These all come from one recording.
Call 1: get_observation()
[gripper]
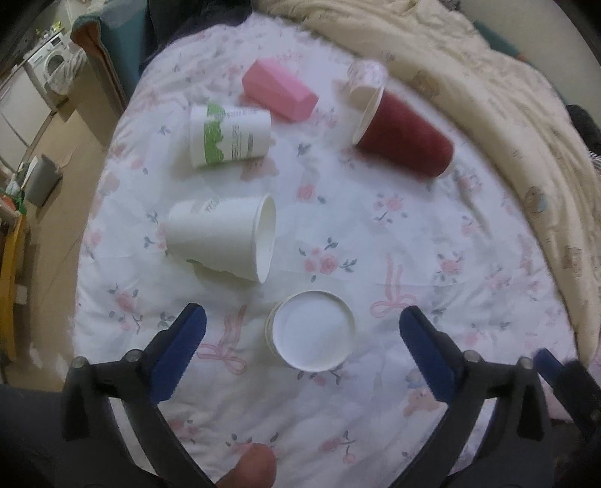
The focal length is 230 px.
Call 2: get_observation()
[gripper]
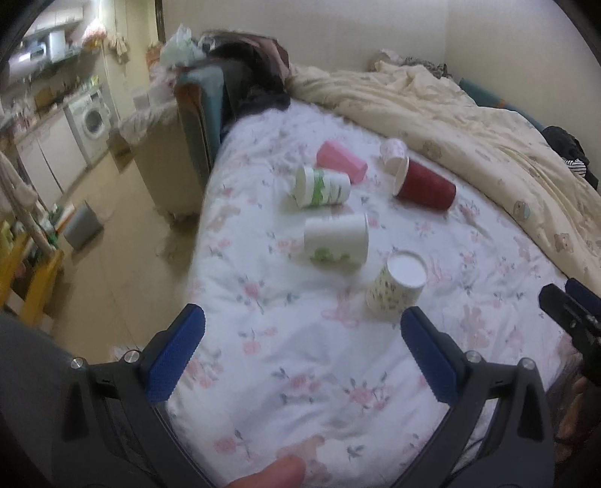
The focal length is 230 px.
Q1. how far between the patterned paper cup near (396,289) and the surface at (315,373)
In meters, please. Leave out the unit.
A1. 0.128

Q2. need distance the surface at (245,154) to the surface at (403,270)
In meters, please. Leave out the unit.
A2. 0.411

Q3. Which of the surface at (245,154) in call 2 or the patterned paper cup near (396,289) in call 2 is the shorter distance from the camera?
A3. patterned paper cup near (396,289) in call 2

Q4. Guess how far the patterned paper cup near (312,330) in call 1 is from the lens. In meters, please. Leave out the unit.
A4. 0.137

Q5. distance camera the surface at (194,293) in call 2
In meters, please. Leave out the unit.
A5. 0.274

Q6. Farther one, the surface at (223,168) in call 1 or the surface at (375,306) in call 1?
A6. surface at (223,168) in call 1

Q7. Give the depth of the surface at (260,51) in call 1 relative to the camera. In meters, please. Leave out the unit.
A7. 0.336

